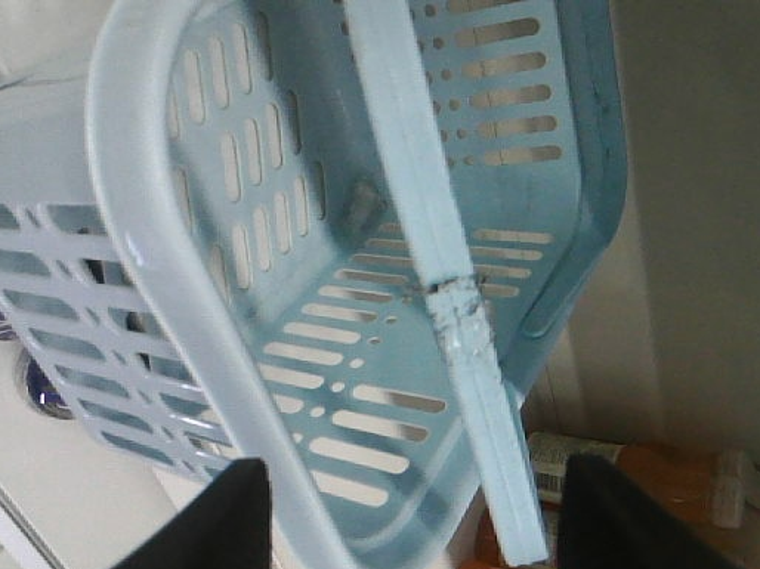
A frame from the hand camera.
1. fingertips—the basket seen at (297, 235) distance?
11.8 inches.
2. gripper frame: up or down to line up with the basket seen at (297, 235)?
Down.
